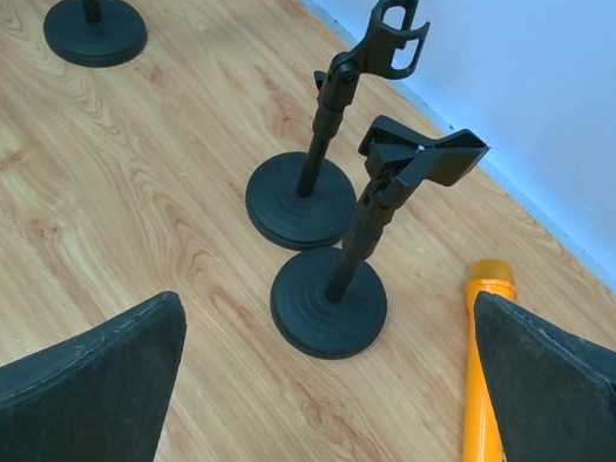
What's the distance between the spot at (542, 402) and the spot at (540, 355) (cm)?
0.9 centimeters
What is the depth value of the spot at (87, 69) (cm)?
57.5 centimeters
What's the z-distance of the spot at (221, 168) from the camera (cm)?
53.6 centimeters
